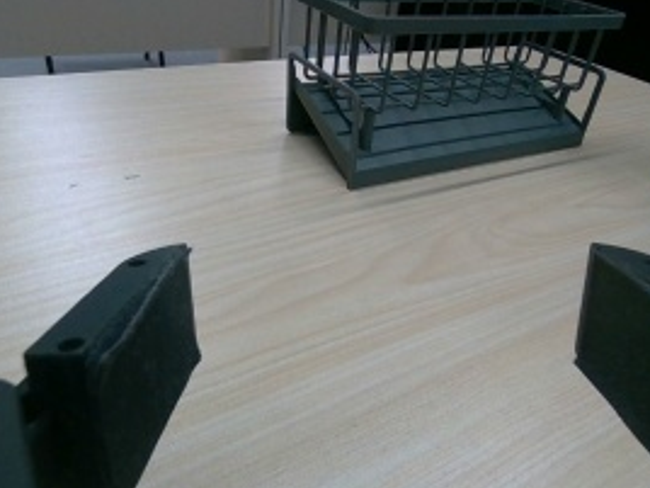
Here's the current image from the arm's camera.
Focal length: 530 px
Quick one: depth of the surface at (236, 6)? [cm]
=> Relative to the camera, the surface at (236, 6) sits at a depth of 168.4 cm.
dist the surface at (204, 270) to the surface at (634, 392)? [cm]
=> The real-world distance between the surface at (204, 270) and the surface at (634, 392) is approximately 20.7 cm.
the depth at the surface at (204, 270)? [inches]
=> From where the picture was taken, the surface at (204, 270) is about 10.2 in away.
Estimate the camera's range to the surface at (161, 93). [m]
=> The surface at (161, 93) lies at roughly 0.444 m from the camera.
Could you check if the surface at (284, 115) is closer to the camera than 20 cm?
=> no
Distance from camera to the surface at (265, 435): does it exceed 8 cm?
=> yes
